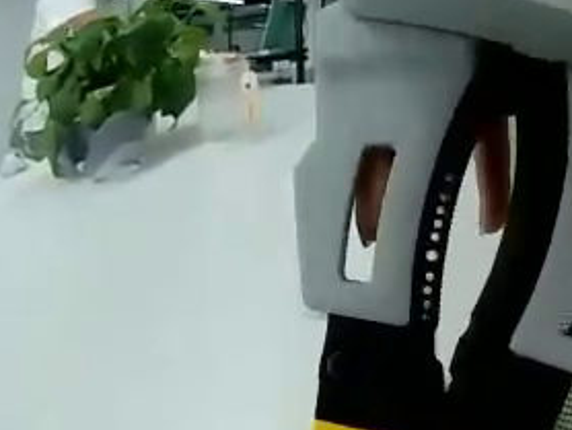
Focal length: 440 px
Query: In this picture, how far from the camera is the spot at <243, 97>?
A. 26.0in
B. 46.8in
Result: A
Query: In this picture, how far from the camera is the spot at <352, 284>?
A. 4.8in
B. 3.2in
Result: B
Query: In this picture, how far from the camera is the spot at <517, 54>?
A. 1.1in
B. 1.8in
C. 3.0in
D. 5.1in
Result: C
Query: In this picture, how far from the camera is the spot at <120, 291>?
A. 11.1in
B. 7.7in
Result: A
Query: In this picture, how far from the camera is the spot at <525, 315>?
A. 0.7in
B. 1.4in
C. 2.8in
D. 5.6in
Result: C
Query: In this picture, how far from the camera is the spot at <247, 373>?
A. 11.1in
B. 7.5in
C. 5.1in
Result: B
